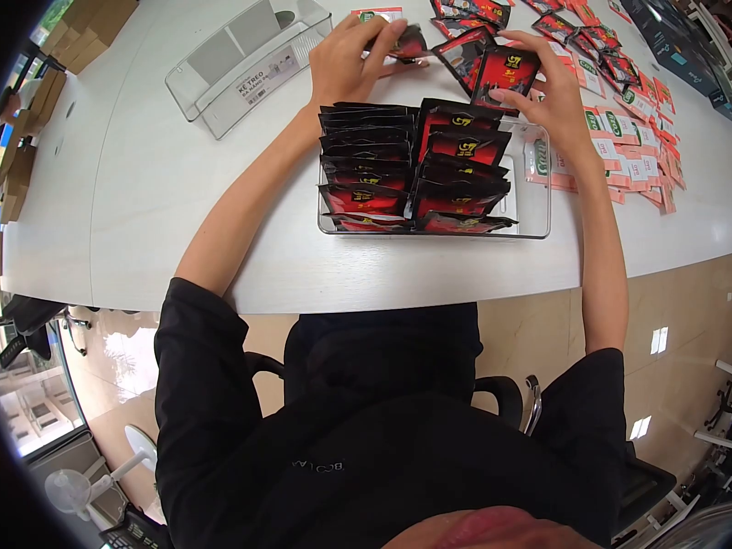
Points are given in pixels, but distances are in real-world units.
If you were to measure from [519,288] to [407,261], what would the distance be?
13.4 centimetres

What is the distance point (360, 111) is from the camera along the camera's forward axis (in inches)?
7.54

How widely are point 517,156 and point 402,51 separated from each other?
17.8 cm

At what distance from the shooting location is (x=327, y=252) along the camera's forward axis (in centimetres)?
29.5

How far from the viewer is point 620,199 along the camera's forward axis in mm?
263

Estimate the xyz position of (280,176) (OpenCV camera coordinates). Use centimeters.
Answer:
(-8.9, -9.7, 26.5)

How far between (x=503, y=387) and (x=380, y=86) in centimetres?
56.2

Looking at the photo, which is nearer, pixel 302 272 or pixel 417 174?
pixel 417 174

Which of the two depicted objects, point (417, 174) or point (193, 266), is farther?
point (193, 266)

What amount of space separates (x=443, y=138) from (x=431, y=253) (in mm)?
124

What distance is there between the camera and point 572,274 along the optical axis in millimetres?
279

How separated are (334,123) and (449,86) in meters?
0.188

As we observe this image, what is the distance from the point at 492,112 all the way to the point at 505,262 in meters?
0.166

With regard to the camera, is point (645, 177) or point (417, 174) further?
point (645, 177)

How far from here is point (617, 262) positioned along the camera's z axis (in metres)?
0.226

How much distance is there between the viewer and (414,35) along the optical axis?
0.636 feet

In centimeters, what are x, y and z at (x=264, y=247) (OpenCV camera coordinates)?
(-11.4, -2.8, 30.0)

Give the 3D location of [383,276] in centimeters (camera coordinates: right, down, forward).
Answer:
(1.8, 0.3, 29.2)

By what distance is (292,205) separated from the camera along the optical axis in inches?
11.45

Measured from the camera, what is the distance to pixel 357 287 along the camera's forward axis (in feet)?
0.968

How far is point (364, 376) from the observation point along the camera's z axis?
0.462 m
